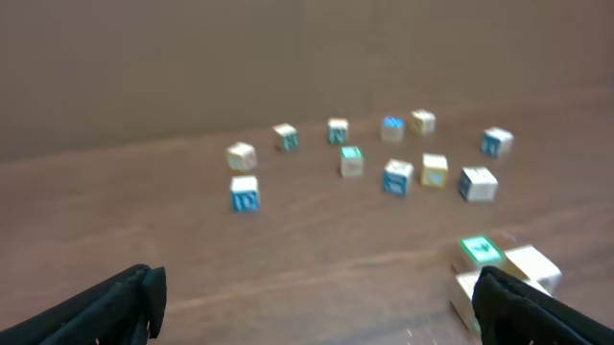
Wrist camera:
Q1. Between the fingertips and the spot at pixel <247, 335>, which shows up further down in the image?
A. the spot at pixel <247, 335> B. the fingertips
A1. A. the spot at pixel <247, 335>

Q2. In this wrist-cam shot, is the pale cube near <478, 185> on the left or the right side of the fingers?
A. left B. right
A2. B. right

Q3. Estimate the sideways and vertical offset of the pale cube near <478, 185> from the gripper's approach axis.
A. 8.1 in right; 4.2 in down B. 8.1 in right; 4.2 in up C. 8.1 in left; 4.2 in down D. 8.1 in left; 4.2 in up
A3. A. 8.1 in right; 4.2 in down

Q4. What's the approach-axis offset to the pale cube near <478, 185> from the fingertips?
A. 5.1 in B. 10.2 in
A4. B. 10.2 in

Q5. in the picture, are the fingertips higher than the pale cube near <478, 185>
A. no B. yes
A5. A. no

